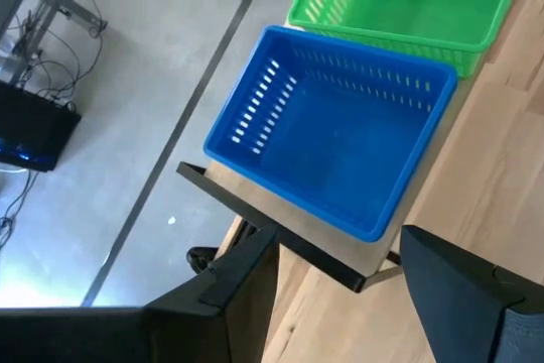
### If you had to point to where the green basket @ x=444, y=30 isn't, would you point right or left of centre?
1. left
2. right
1

### Suppose I mirror this picture across its horizontal axis. Would the green basket @ x=444, y=30 then appear on the right or left?
1. right
2. left
1

